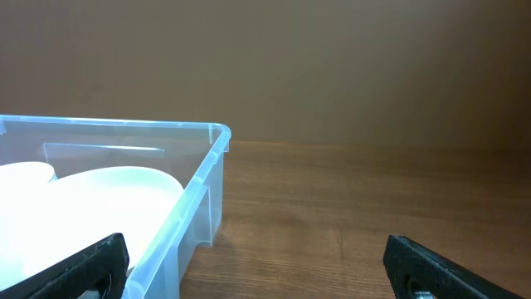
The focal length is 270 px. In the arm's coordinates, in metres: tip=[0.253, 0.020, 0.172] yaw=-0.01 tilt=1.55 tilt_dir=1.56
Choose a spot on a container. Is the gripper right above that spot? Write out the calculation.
Container: pixel (81, 144)
Going straight down, the gripper lands: below the picture
Error right in the picture ~ -0.263 m
Error up in the picture ~ 0.276 m
Picture right, in the arm's axes = (cos(yaw), sin(yaw)) = (cos(-0.01), sin(-0.01)) = (1.000, -0.010)
Picture up, in the arm's axes = (-sin(yaw), cos(yaw)) = (0.010, 1.000)
Move = error right * picture right + error up * picture up = -0.263 * (1.000, -0.010) + 0.276 * (0.010, 1.000) = (-0.260, 0.279) m
New position = tip + move = (0.253, 0.020) + (-0.260, 0.279) = (-0.007, 0.299) m
Length of the move = sqrt((-0.260)**2 + 0.279**2) = 0.381 m
Lined up (within 0.02 m)? 0.381 >= 0.02, so no
